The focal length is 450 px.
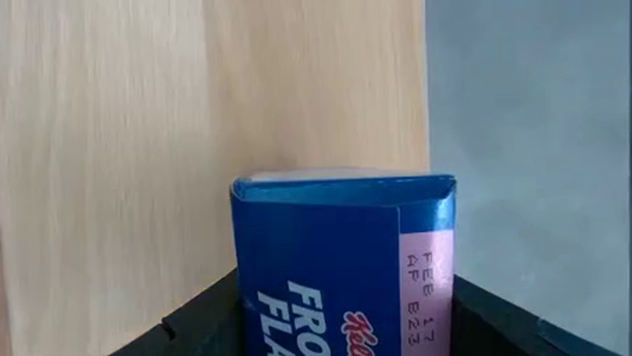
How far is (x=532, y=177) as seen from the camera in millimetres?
1449

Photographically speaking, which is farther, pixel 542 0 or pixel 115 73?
pixel 542 0

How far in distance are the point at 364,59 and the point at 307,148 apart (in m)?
0.051

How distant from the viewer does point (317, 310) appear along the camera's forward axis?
0.252 feet

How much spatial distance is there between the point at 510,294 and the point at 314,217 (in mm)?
1531

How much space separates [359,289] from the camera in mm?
76

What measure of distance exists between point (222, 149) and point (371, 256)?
0.456ft

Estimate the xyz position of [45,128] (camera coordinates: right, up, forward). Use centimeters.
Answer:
(-11.2, 2.0, 18.3)

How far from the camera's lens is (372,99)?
22.0cm

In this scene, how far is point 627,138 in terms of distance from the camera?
60.95 inches

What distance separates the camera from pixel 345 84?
21.7 cm

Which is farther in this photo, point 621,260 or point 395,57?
point 621,260

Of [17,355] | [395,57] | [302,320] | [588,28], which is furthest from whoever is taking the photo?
[588,28]

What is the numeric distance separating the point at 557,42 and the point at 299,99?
152.8 centimetres

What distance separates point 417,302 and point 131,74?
164mm

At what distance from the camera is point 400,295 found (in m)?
0.076

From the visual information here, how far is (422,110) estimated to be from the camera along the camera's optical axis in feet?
0.745

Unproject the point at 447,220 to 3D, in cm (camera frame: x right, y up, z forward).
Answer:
(2.3, -0.7, 7.9)

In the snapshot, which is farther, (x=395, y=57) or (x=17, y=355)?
(x=395, y=57)

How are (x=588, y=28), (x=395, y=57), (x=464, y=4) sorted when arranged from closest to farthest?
(x=395, y=57) → (x=464, y=4) → (x=588, y=28)

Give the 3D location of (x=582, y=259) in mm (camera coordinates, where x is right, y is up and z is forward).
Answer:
(882, -271, 1503)

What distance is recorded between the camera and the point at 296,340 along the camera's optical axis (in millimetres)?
78

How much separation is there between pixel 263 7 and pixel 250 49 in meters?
0.020
